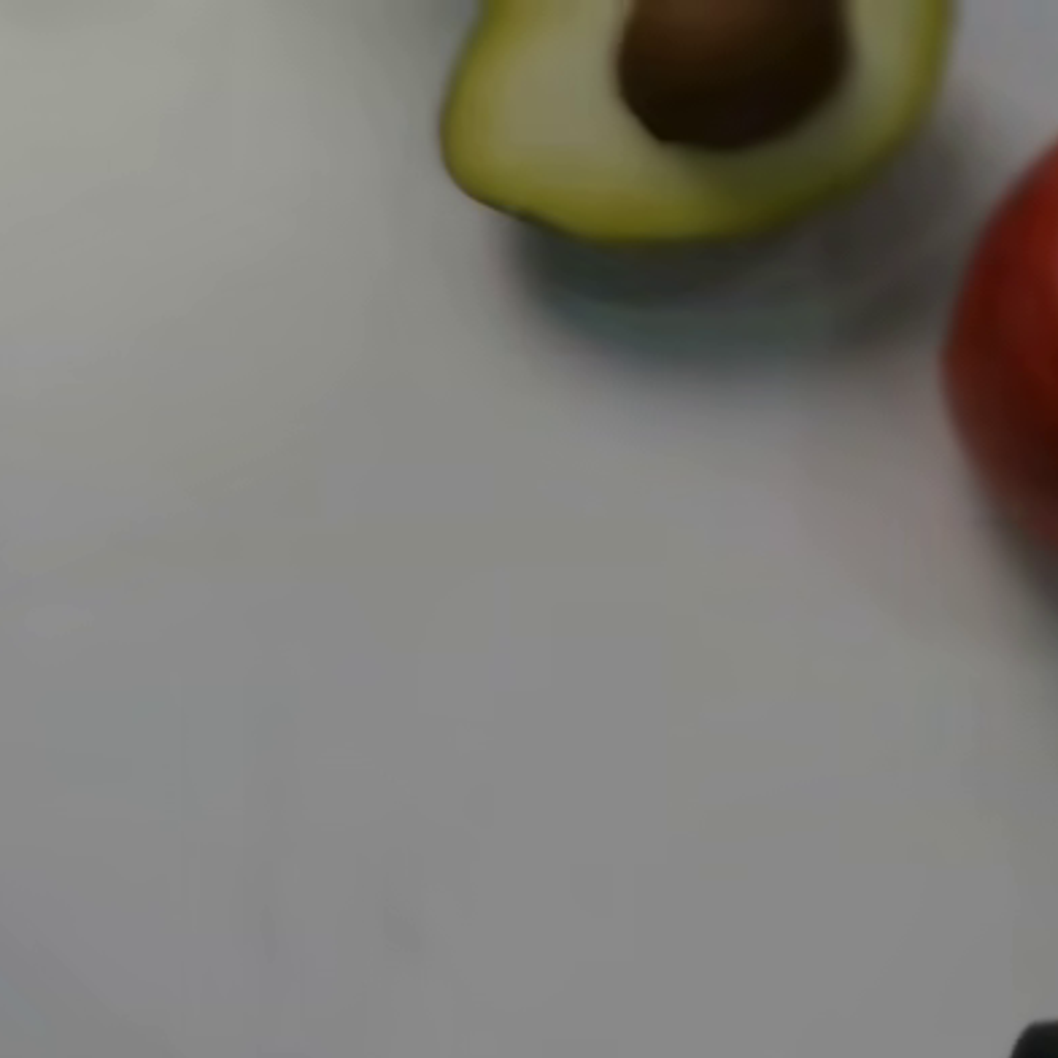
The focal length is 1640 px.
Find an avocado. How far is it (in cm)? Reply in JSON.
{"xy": [605, 120], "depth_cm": 28.9}
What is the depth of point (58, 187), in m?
0.331
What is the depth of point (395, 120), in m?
0.321
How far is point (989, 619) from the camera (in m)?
0.299
